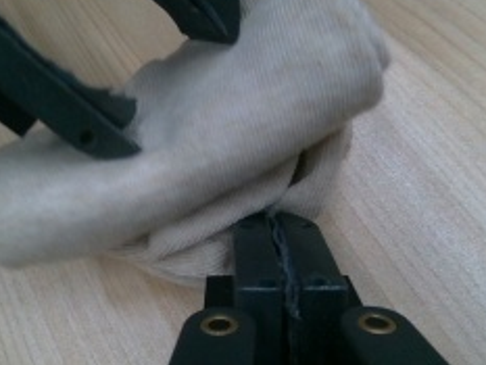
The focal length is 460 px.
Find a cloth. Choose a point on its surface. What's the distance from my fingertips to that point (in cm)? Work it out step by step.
Where the fingertips would meet: pixel (268, 245), depth ≈ 11.2 cm
Cloth: pixel (251, 103), depth ≈ 8.1 cm
Forward = object depth - fingertip depth = 8.1 - 11.2 = -3.1 cm
Right of the fingertips ≈ -0.6 cm
Down from the fingertips ≈ -2.7 cm
Distance = sqrt(forward^2 + right^2 + down^2) = sqrt((-3.1)^2 + (-0.6)^2 + (-2.7)^2) = 4.2 cm
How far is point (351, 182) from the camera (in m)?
0.12
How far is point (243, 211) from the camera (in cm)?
8.6
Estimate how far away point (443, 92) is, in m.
0.12
